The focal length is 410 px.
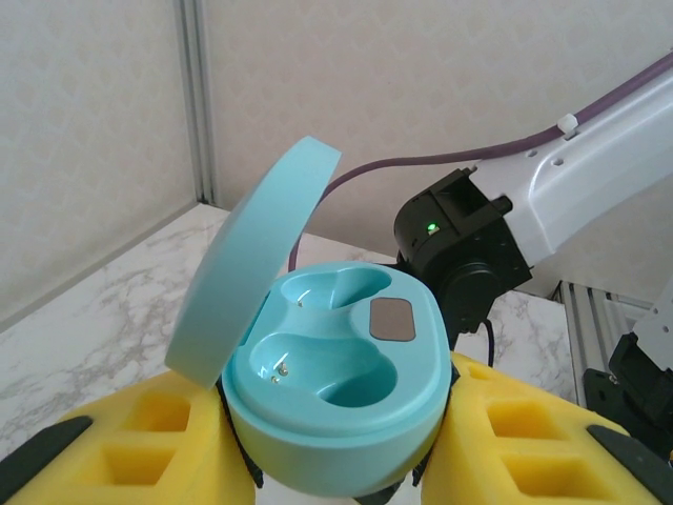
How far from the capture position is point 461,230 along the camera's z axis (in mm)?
240

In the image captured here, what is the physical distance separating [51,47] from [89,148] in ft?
0.468

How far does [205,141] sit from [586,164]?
76.1 centimetres

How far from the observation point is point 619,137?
0.226 m

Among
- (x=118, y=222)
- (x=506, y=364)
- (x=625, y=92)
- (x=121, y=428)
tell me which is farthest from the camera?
(x=118, y=222)

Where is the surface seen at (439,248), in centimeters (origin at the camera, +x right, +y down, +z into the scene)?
(6.1, -0.2, 24.0)

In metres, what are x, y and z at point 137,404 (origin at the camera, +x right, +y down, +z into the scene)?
(-0.034, 0.026, 0.070)

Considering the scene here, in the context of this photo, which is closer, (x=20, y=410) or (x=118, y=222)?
(x=20, y=410)

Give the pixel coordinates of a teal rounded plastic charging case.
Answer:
[347,368]

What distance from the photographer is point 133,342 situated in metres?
0.530

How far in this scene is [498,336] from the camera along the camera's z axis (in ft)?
1.952

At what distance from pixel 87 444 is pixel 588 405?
0.566m

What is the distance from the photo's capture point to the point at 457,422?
68mm

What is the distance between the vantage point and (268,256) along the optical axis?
0.064 m

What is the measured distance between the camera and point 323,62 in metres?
0.692

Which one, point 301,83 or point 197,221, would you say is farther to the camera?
point 197,221

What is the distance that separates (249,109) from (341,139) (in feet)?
0.628

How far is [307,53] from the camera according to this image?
694mm
